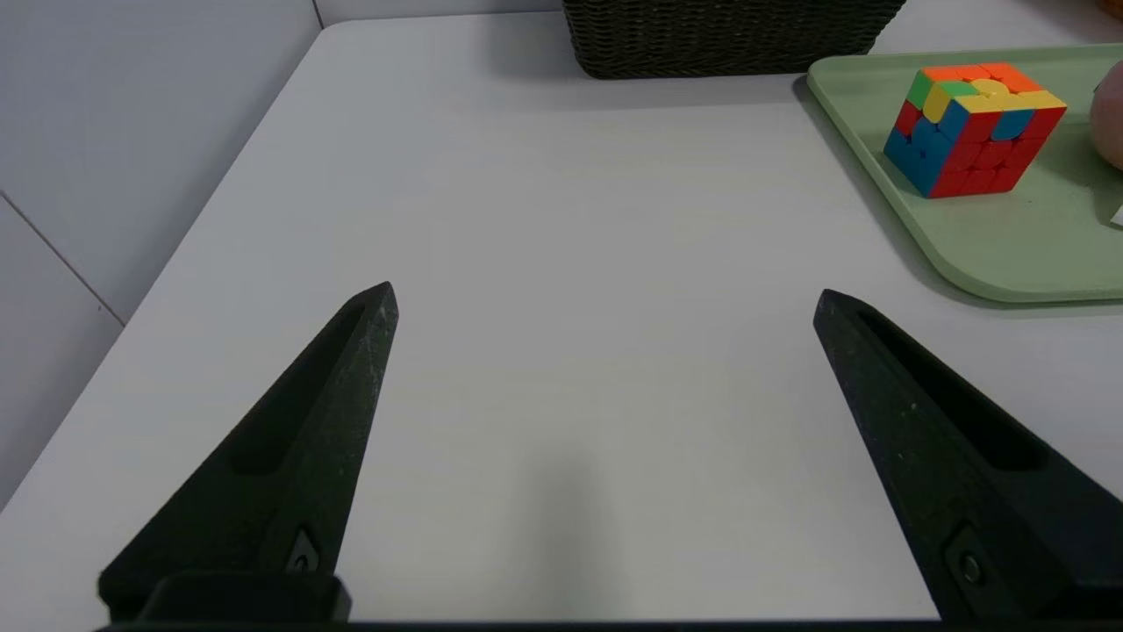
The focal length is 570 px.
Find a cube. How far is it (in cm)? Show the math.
Position in the image: (972, 126)
Opposite edges: (921, 197), (1011, 64)
Apparent size = √((1011 - 921)² + (197 - 64)²) = 161 px
Actual size ≈ 9.1 cm
Distance from the camera = focal length × actual size / apparent size = 570 × 9.1 / 161 = 32.2 cm
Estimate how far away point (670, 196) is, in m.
0.351
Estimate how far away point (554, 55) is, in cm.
49.6
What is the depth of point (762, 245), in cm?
31.7
